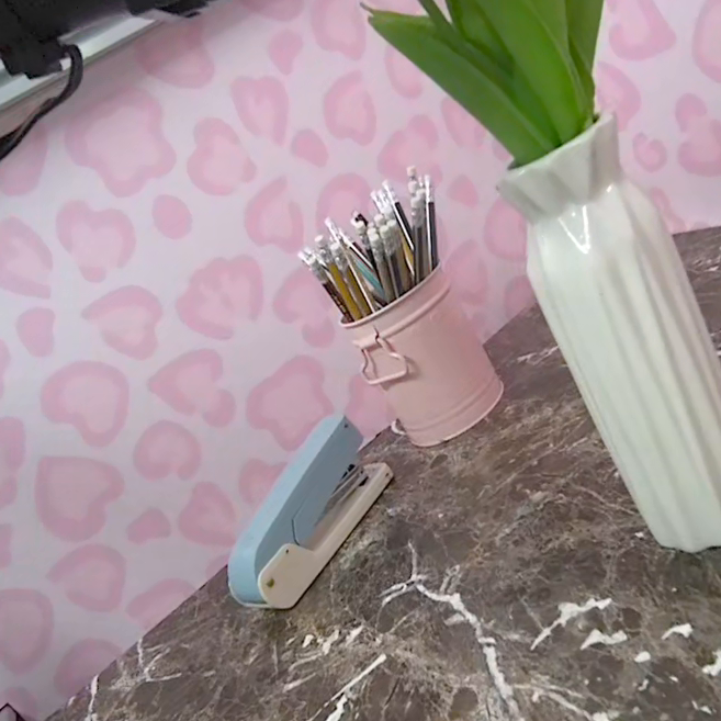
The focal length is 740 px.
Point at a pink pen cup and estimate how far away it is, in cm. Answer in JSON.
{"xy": [421, 349], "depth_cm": 56.5}
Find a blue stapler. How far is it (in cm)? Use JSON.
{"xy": [327, 491], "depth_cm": 54.7}
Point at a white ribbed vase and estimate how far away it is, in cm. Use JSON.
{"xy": [605, 262], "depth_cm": 28.5}
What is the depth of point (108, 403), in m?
0.655
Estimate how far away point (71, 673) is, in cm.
66.4
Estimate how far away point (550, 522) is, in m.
0.425
